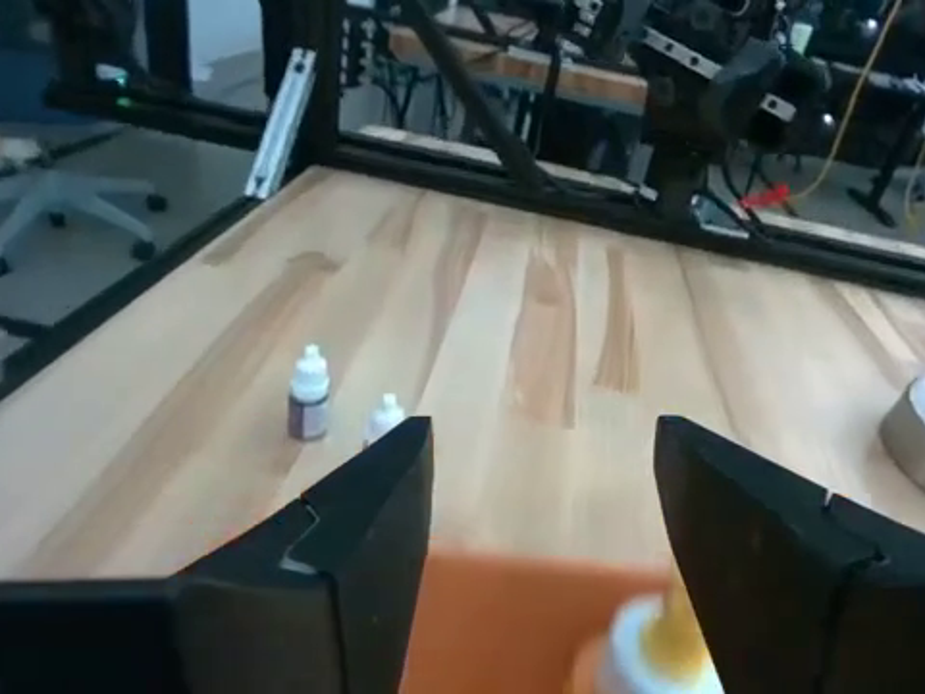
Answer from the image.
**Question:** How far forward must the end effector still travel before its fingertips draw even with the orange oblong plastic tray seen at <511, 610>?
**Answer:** About 4.4 centimeters.

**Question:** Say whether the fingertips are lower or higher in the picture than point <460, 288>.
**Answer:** Lower.

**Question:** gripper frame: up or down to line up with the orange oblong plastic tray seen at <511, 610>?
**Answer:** Down.

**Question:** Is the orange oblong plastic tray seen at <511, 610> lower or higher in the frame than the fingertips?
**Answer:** Lower.

